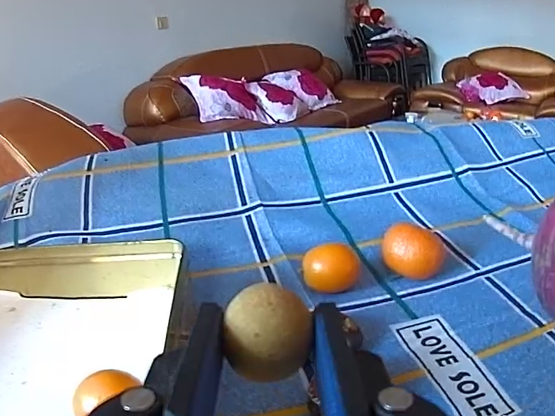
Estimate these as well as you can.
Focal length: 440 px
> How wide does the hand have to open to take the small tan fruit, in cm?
2.3
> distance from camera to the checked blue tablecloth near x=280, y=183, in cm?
43.6
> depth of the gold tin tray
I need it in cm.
28.7
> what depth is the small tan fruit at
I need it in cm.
10.5
